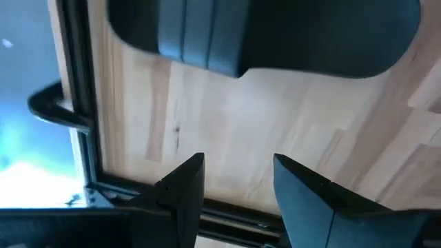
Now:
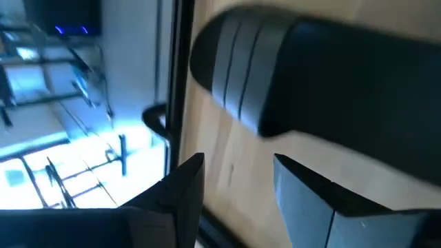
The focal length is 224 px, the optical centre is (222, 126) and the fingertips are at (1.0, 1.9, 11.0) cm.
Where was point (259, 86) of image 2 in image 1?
[232, 28]
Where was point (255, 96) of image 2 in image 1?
[229, 39]
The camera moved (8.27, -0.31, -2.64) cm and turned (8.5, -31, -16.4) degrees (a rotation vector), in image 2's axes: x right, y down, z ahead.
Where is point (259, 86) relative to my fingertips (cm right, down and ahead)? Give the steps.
Match in image 1: (232, 28)
Lens distortion: small
Without the rotation = (232, 28) rotated by (-8.5, 31, 16.4) degrees = (394, 76)
Parallax in x = 394 − 259 = 135 px
Pixels from centre = 394 − 222 = 172 px
Depth = (focal length × move right − pixels from centre × move ahead) ÷ parallax = (224 × 8.27 − 172 × (-2.64)) ÷ 135 = (1852.48 − (-454.08)) ÷ 135 = 2306.56 ÷ 135 = 17.1 cm
Right of the camera = (x − centre x) × depth ÷ focal length = (259 − 222) × 17.1 ÷ 224 = 2.8 cm
Down from the camera = (y − centre y) × depth ÷ focal length = (86 − 126) × 17.1 ÷ 224 = -3.1 cm
From the fingertips = (right, down, depth) − fingertips = (2.8, -3.1, 17.1) − (1.0, 1.9, 11.0) = (1.8, -5.0, 6.1) cm
Between the fingers? no
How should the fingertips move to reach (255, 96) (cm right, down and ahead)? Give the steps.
Match in image 1: (229, 39)
Lens distortion: small
Without the rotation = (229, 39) rotated by (-8.5, 31, 16.4) degrees = (387, 87)
Parallax in x = 387 − 255 = 132 px
Pixels from centre = 387 − 222 = 165 px
Depth = (focal length × move right − pixels from centre × move ahead) ÷ parallax = (224 × 8.27 − 165 × (-2.64)) ÷ 132 = (1852.48 − (-435.6)) ÷ 132 = 2288.08 ÷ 132 = 17.3 cm
Right of the camera = (x − centre x) × depth ÷ focal length = (255 − 222) × 17.3 ÷ 224 = 2.5 cm
Down from the camera = (y − centre y) × depth ÷ focal length = (96 − 126) × 17.3 ÷ 224 = -2.3 cm
From the fingertips = (right, down, depth) − fingertips = (2.5, -2.3, 17.3) − (1.0, 1.9, 11.0) = (1.5, -4.2, 6.3) cm
Between the fingers? no
